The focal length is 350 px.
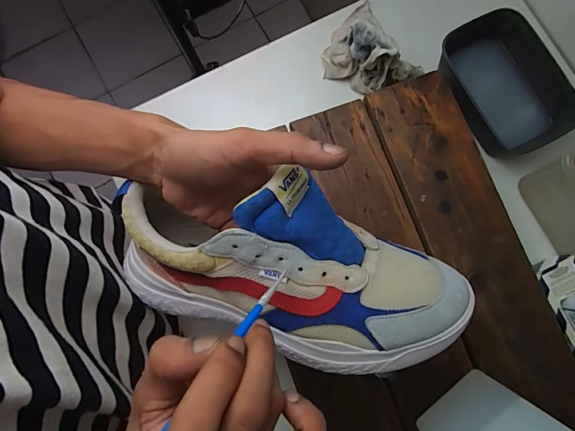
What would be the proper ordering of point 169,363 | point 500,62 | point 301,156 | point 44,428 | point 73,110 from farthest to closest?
point 500,62 > point 73,110 > point 44,428 > point 301,156 > point 169,363

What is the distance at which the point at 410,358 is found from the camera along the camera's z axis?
25.6cm

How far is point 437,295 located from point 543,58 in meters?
0.332

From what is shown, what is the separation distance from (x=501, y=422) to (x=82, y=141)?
1.273 ft

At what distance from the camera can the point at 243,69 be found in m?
0.464

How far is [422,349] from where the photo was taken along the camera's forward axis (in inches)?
10.02

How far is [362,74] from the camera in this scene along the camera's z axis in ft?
1.421

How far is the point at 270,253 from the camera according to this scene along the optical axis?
0.246 metres

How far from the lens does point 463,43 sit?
416 millimetres

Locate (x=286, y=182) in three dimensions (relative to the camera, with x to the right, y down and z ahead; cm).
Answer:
(0.0, -2.2, 23.1)

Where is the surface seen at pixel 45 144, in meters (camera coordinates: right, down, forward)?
(-0.191, -0.057, 0.284)

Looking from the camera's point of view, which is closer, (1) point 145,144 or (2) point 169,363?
(2) point 169,363

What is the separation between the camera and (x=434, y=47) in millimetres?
508

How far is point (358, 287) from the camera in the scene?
0.843 ft

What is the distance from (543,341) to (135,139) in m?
0.432

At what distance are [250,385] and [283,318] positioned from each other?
0.099 meters

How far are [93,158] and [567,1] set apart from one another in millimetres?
635

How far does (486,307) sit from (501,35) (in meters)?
0.326

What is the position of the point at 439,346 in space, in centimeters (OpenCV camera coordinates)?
(11.3, 9.7, 25.5)

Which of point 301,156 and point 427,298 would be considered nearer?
point 301,156

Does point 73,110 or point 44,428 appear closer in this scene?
point 44,428

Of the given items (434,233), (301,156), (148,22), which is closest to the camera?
(301,156)

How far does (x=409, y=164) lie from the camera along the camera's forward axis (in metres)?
0.391
